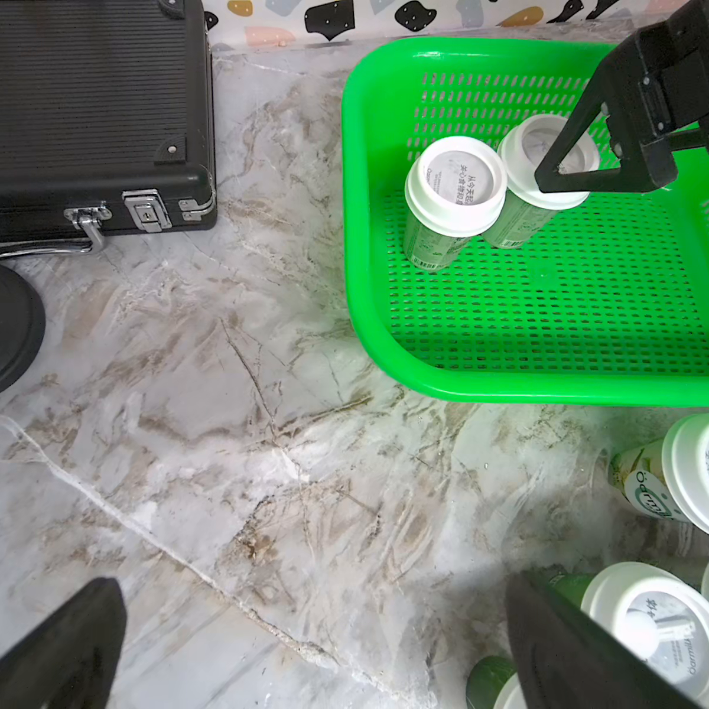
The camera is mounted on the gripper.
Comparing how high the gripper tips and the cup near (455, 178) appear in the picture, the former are lower.
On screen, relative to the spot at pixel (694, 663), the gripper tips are higher.
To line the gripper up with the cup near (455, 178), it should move 0.10 m right and 0.07 m up.
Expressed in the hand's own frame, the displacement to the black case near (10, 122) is 0.23 m left, 0.11 m up and 0.29 m forward.
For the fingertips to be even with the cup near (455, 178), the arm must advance 0.24 m.
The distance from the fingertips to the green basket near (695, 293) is 0.44 m.
